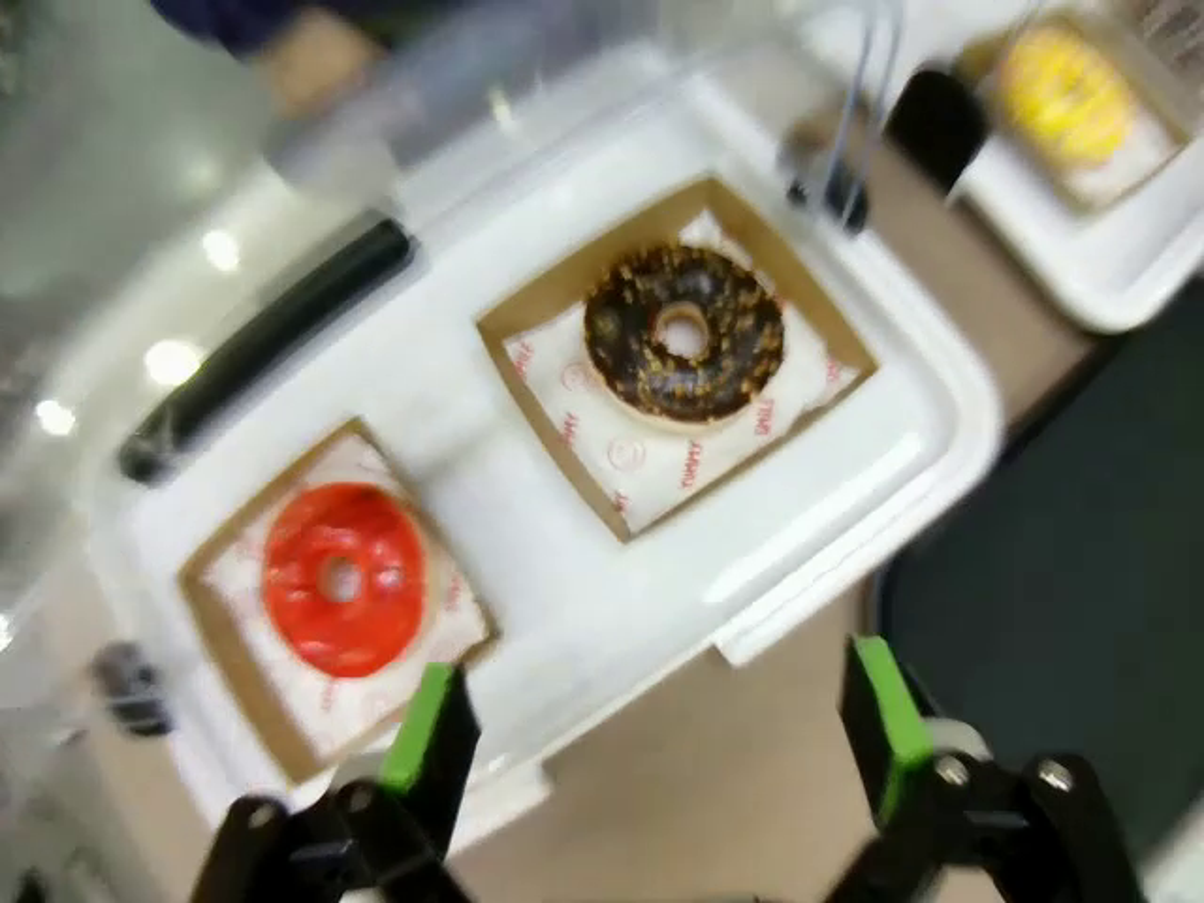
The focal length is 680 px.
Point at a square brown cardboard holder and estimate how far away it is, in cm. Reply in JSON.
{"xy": [561, 286], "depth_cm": 32.5}
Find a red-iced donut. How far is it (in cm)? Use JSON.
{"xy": [345, 555], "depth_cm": 29.8}
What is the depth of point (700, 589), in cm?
30.7
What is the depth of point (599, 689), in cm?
30.2
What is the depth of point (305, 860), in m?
0.085
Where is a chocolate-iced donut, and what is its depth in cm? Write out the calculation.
Pixel: (663, 283)
Endpoints: (614, 265), (750, 401)
Size in the image = √((750 − 614)² + (401 − 265)²) = 192 px
Real size ≈ 8.8 cm
Depth = focal length × real size ÷ size in the image = 680 × 8.8 ÷ 192 = 31.2 cm
